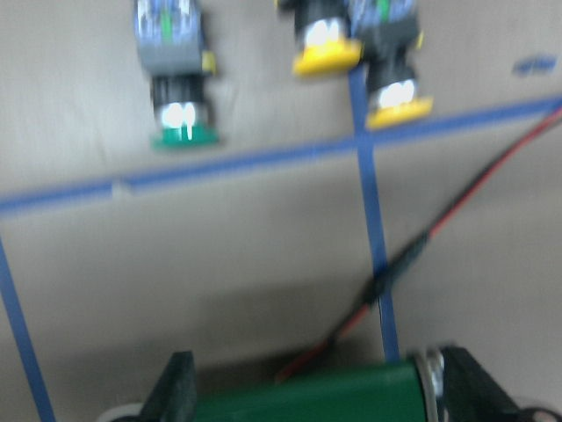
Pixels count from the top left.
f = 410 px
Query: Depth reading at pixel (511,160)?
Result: 26.6 cm
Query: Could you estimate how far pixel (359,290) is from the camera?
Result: 27.5 cm
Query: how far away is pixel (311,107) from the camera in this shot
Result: 25.2 cm
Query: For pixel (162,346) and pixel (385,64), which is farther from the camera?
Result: Pixel (162,346)
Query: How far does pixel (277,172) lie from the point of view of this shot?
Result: 25.8 cm
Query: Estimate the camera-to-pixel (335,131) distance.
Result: 25.6 cm
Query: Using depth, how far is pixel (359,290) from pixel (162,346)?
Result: 13.8 cm
